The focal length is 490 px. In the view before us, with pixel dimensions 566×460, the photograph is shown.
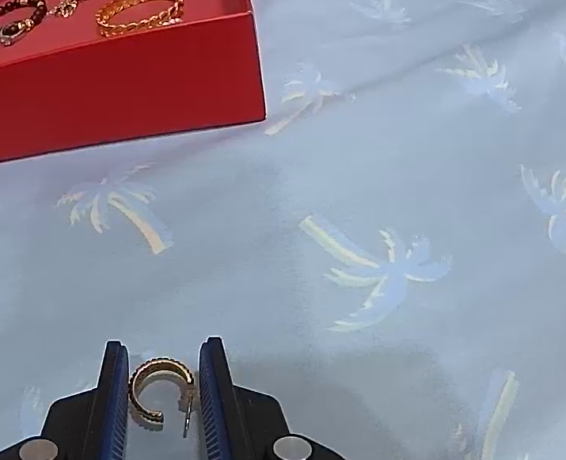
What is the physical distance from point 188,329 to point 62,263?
5.5cm

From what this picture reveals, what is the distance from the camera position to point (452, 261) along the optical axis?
0.151 m

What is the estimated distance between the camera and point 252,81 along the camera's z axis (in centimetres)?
18.4

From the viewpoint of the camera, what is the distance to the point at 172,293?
0.149 meters

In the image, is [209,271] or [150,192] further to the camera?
[150,192]

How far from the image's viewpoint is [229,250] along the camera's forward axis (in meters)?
0.158

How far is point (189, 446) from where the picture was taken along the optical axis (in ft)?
0.381

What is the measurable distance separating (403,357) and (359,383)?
15mm

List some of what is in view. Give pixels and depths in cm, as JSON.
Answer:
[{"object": "tray", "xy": [43, 117], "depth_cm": 18.2}]

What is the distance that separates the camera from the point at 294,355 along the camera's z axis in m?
0.133

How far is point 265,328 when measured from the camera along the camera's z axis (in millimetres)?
139

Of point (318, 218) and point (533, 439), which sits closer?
point (533, 439)

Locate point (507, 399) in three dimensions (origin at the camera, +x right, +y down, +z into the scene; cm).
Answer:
(6.4, 4.5, 12.0)

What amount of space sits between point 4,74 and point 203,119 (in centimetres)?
8.3

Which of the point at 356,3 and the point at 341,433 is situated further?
the point at 356,3

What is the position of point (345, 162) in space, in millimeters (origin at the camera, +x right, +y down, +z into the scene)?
(24, -25, 182)

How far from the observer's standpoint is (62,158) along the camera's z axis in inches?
7.69

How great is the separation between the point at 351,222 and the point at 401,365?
5.3 centimetres
